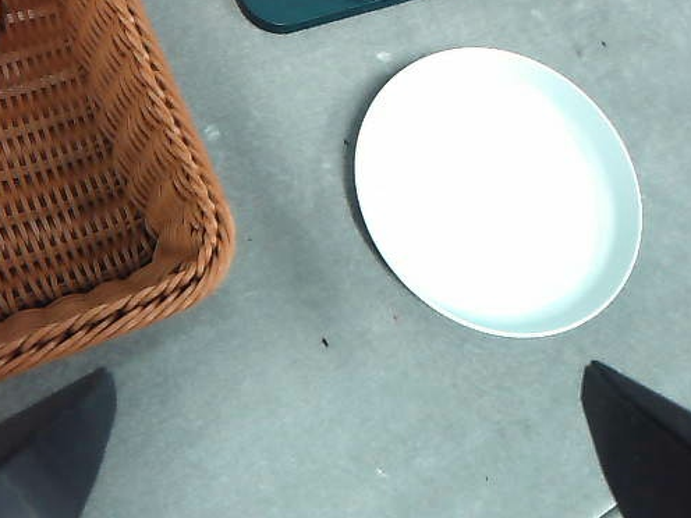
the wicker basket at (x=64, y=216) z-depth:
0.327 meters
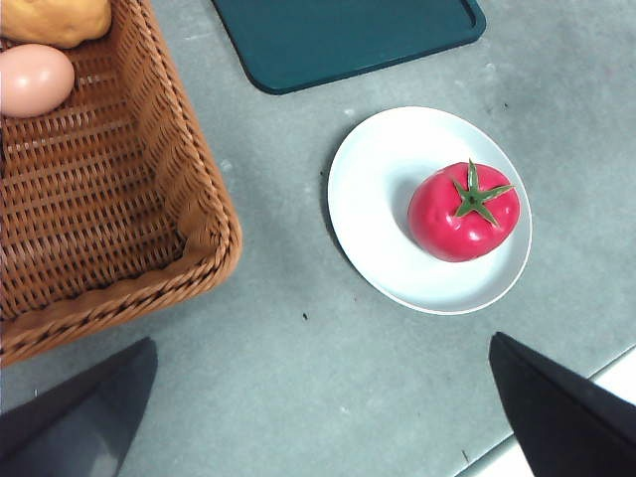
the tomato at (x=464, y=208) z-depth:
0.331 meters
